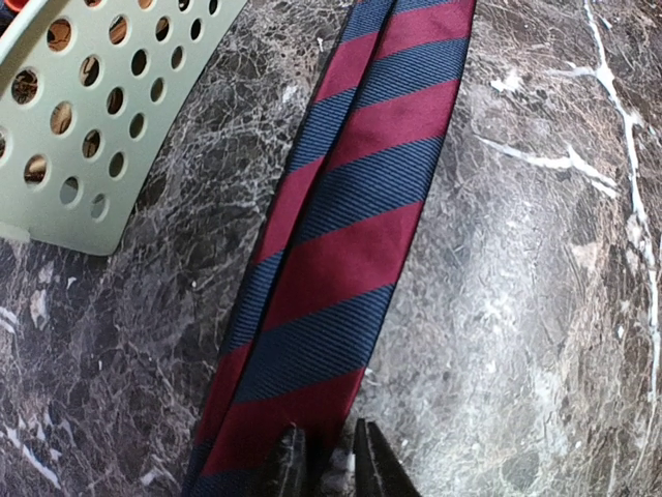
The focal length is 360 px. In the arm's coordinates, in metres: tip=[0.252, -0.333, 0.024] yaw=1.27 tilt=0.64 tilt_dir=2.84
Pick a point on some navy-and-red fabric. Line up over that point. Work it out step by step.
Navy-and-red fabric: at (323, 273)
Where the gripper would land: (330, 426)
Gap right in the picture ≈ -0.001 m
Gap up in the picture ≈ 0.049 m
Picture right, in the arm's axes = (cos(yaw), sin(yaw)) = (cos(1.27), sin(1.27)) = (0.296, 0.955)
Picture up, in the arm's axes = (-sin(yaw), cos(yaw)) = (-0.955, 0.296)
Move = gap right × picture right + gap up × picture up = -0.001 × (0.296, 0.955) + 0.049 × (-0.955, 0.296) = (-0.047, 0.014) m
Target = tip + move = (0.252, -0.333) + (-0.047, 0.014) = (0.205, -0.319) m
Distance to move = √((-0.047)² + 0.014²) = 0.049 m
Lined up before moving (within 0.02 m)? 0.049 ≥ 0.02, so no
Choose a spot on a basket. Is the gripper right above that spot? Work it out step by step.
Basket: at (99, 75)
Where the gripper would land: (330, 426)
Gap right in the picture ≈ -0.060 m
Gap up in the picture ≈ 0.096 m
Picture right, in the arm's axes = (cos(yaw), sin(yaw)) = (cos(1.27), sin(1.27)) = (0.296, 0.955)
Picture up, in the arm's axes = (-sin(yaw), cos(yaw)) = (-0.955, 0.296)
Move = gap right × picture right + gap up × picture up = -0.060 × (0.296, 0.955) + 0.096 × (-0.955, 0.296) = (-0.109, -0.029) m
Target = tip + move = (0.252, -0.333) + (-0.109, -0.029) = (0.143, -0.362) m
Distance to move = √((-0.109)² + (-0.029)²) = 0.113 m
Lined up (within 0.02 m)? 0.113 ≥ 0.02, so no
